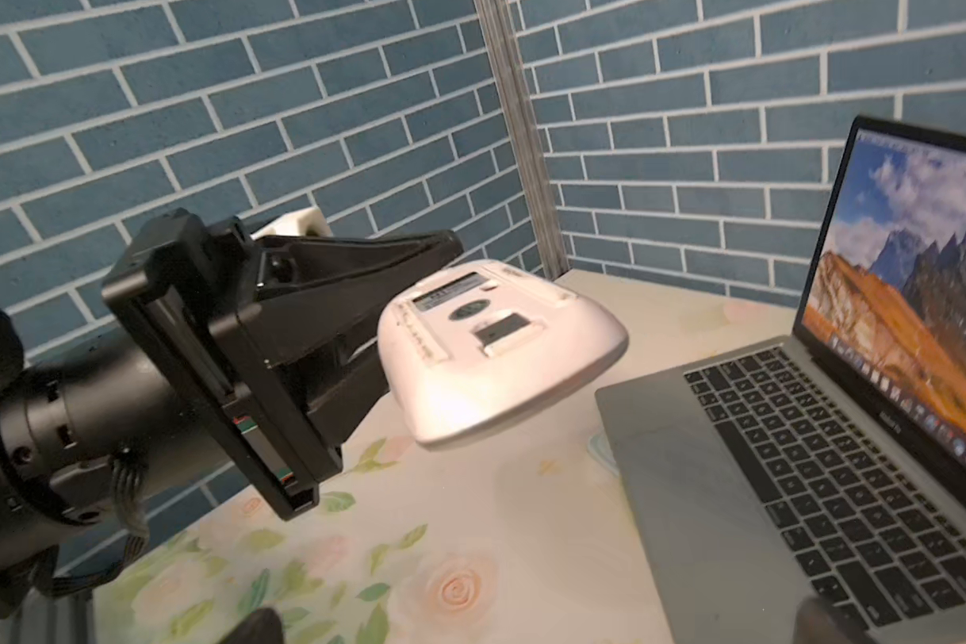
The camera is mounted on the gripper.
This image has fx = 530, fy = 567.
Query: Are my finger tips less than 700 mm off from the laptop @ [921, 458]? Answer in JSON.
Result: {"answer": true}
